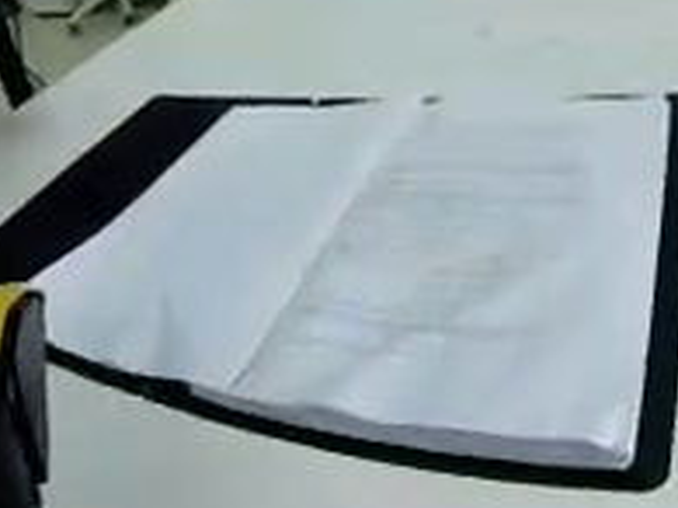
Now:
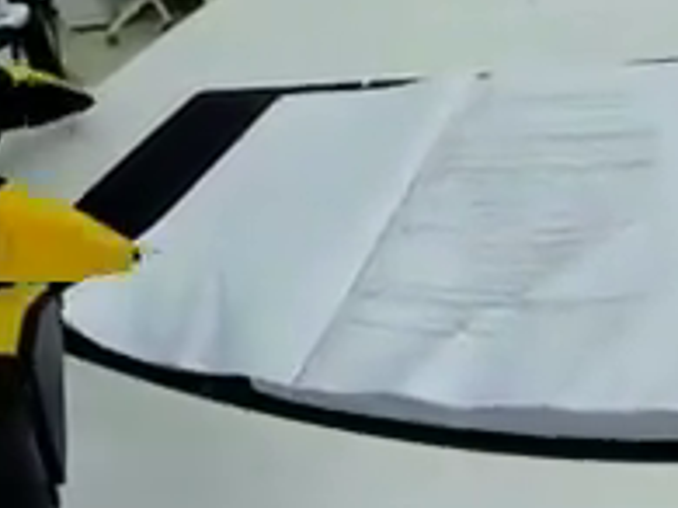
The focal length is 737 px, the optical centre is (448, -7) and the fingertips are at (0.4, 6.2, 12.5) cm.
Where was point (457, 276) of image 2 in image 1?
[390, 297]
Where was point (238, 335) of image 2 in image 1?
[179, 341]
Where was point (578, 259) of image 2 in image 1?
[507, 287]
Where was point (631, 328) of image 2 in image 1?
[552, 357]
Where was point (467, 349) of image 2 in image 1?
[396, 368]
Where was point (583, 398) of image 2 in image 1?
[503, 421]
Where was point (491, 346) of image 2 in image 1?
[419, 366]
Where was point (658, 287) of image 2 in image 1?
[582, 319]
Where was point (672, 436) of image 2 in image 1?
[586, 464]
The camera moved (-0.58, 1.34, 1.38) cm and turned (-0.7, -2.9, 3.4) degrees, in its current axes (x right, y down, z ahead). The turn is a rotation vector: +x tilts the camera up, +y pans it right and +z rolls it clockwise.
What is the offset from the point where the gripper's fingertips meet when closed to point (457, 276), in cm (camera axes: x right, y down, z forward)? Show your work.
Same point in image 1: (390, 297)
Lens distortion: too large to triangulate
Depth ~ 34.0 cm
Right of the camera ~ 0.4 cm
Down from the camera ~ 13.8 cm
From the fingertips = (right, down, depth) - fingertips = (0.4, 13.8, 34.0) - (0.4, 6.2, 12.5) = (0.0, 7.6, 21.5) cm
If I closed now, would that point be between the fingertips? no
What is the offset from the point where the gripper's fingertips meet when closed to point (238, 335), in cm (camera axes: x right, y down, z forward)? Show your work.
Same point in image 1: (179, 341)
Lens distortion: too large to triangulate
Depth ~ 33.6 cm
Right of the camera ~ -10.7 cm
Down from the camera ~ 17.4 cm
From the fingertips = (right, down, depth) - fingertips = (-10.7, 17.4, 33.6) - (0.4, 6.2, 12.5) = (-11.1, 11.2, 21.1) cm
If I closed now, would that point be between the fingertips? no
